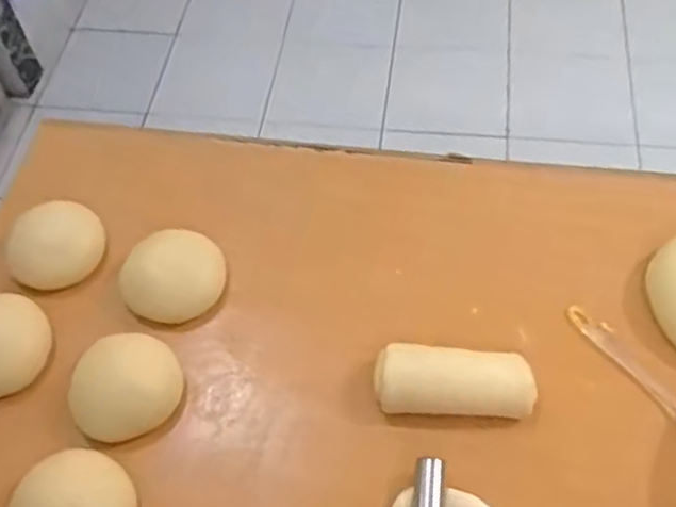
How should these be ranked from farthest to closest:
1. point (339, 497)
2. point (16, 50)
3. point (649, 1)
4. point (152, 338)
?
point (649, 1) > point (16, 50) > point (152, 338) > point (339, 497)

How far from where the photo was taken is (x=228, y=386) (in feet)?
2.210

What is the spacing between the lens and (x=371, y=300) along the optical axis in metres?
0.716

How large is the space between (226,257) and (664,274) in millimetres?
416

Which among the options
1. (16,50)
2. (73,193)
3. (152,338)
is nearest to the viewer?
(152,338)

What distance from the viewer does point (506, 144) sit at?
1.762 meters

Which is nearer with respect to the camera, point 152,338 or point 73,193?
point 152,338

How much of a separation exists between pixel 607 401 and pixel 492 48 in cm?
146.8

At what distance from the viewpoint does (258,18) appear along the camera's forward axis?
2.020 meters

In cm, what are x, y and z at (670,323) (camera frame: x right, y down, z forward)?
(29.7, 6.2, 66.9)

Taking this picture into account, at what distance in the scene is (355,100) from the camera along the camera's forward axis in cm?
186.8

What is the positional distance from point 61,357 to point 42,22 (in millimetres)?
1561

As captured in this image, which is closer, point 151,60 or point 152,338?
point 152,338

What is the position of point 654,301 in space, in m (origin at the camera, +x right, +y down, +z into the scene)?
(0.289, 0.044, 0.684)

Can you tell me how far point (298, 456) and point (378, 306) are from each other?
161 millimetres

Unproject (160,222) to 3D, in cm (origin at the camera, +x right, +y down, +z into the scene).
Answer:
(-18.4, -3.2, 76.5)

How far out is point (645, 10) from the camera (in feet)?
6.481

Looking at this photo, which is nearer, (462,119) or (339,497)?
(339,497)

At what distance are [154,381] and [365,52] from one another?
145.6 cm

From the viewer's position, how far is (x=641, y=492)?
0.604 m

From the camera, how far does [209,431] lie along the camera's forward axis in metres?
0.649

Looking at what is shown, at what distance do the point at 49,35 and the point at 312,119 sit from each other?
76.6cm

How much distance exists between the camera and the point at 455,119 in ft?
5.963
